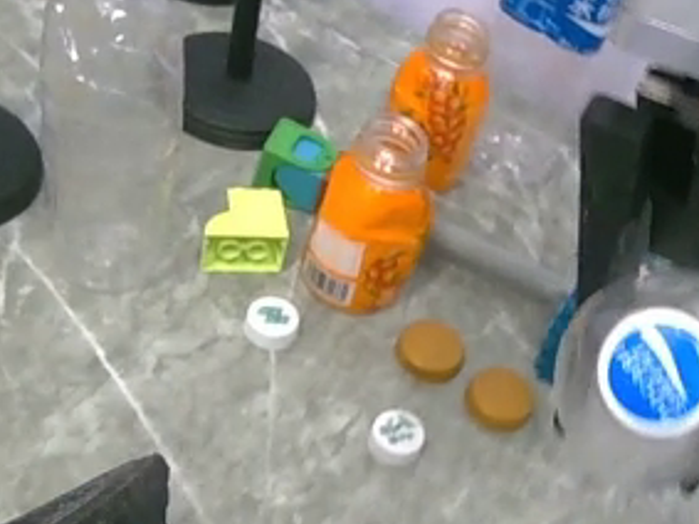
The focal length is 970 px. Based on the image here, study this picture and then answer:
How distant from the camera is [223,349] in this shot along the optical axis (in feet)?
1.80

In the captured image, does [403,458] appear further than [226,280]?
No

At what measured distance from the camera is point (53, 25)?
1.482ft

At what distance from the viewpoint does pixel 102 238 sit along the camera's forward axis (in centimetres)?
53.3

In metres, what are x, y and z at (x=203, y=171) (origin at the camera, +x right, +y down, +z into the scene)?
(-0.090, -0.056, 0.643)

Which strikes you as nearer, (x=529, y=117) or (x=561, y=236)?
(x=561, y=236)

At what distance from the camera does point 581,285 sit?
12.38 inches

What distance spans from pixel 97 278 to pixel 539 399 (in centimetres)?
26.2

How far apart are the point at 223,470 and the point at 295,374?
0.244 ft

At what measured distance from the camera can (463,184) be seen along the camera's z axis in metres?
0.69

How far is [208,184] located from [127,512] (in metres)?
0.51

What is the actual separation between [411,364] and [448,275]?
0.289 ft

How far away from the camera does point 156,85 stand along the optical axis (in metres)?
0.47

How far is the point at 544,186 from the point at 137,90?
0.34 m

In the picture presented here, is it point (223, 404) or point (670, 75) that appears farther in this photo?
point (223, 404)

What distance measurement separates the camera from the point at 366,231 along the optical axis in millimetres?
541

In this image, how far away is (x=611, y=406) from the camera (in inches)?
8.61

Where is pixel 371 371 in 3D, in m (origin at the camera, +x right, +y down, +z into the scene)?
(0.013, 0.064, 0.559)

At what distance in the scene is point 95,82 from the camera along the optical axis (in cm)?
45.9

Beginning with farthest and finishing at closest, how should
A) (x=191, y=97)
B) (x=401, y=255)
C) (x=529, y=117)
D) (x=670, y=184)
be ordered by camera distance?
(x=529, y=117)
(x=191, y=97)
(x=401, y=255)
(x=670, y=184)

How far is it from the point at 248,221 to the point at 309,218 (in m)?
0.06

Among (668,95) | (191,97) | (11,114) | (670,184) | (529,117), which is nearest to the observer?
(668,95)

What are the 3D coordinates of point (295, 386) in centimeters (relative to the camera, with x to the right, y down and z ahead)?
(-2.9, 6.9, 54.1)
